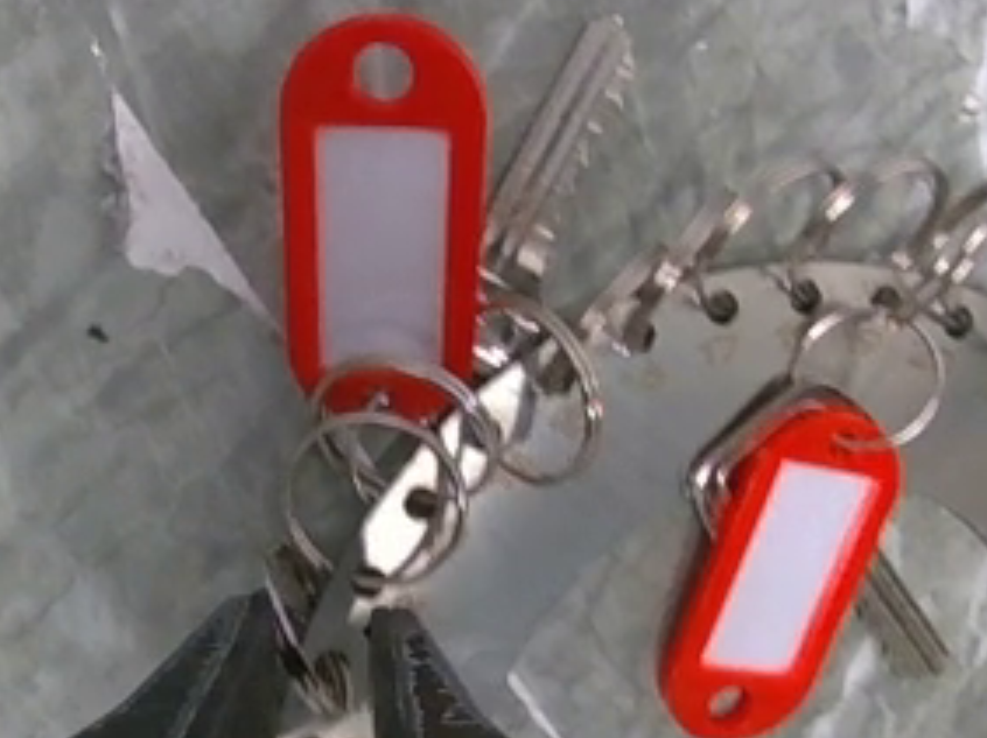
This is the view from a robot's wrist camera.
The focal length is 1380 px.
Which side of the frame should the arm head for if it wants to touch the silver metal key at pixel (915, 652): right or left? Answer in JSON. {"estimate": "right"}
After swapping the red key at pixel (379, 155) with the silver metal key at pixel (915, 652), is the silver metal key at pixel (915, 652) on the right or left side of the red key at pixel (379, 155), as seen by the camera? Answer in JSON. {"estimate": "left"}
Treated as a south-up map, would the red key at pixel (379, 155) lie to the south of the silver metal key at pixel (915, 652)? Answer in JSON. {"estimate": "yes"}
